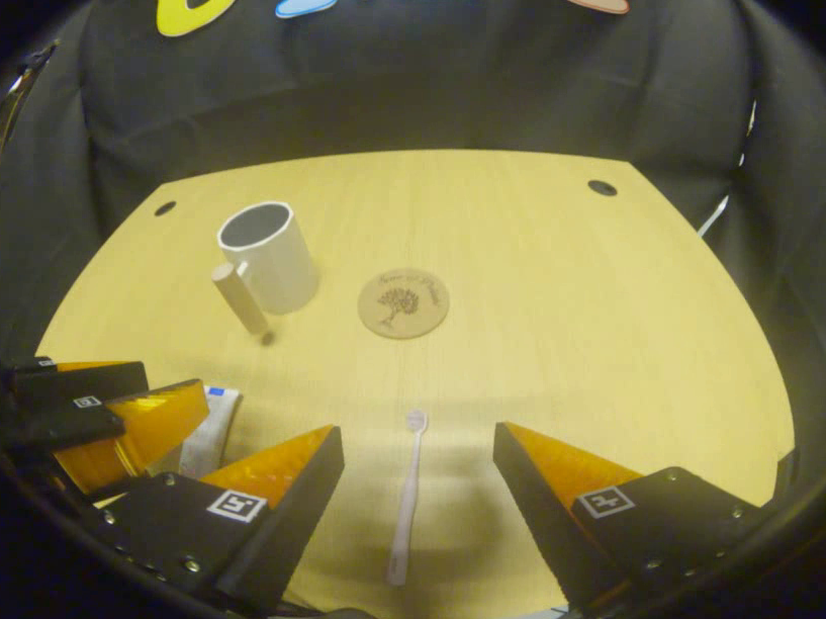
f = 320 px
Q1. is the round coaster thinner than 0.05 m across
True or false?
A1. false

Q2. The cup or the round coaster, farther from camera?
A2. the round coaster

